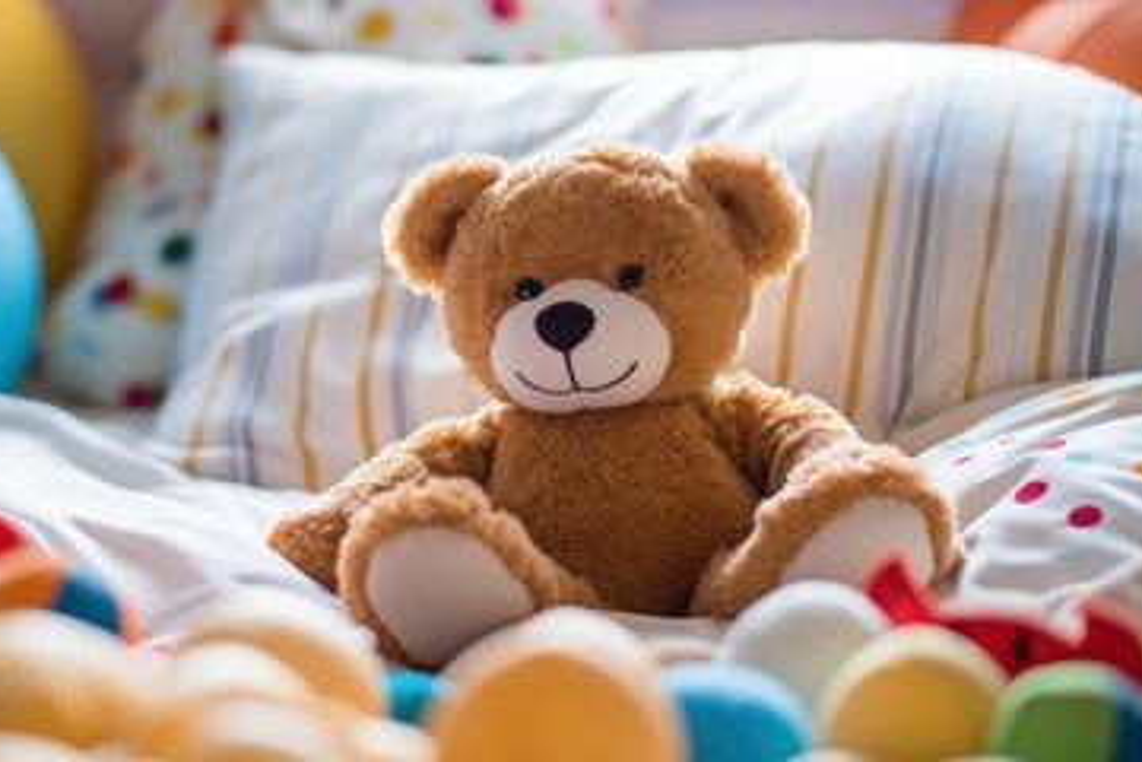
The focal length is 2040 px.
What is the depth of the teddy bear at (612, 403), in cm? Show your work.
Endpoints: (268, 542), (960, 542)
Real span: about 38.5 cm
Span in pixels = 960 - 268 = 692 px
Depth = focal length * real span / span in pixels = 2040 * 38.5 / 692 = 113.5 cm
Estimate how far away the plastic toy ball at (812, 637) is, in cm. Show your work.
Endpoints: (716, 657), (888, 621)
Real span: about 7.5 cm
Span in pixels = sqrt((888 - 716)^2 + (657 - 621)^2) = 176 px
Depth = focal length * real span / span in pixels = 2040 * 7.5 / 176 = 86.9 cm
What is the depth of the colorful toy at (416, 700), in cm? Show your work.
Endpoints: (386, 688), (448, 688)
Real span: about 2.7 cm
Span in pixels = 448 - 386 = 62 px
Depth = focal length * real span / span in pixels = 2040 * 2.7 / 62 = 88.8 cm
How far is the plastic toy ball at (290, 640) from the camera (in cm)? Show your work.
Endpoints: (187, 627), (386, 697)
Real span: about 8.4 cm
Span in pixels = sqrt((386 - 187)^2 + (697 - 627)^2) = 211 px
Depth = focal length * real span / span in pixels = 2040 * 8.4 / 211 = 81.2 cm
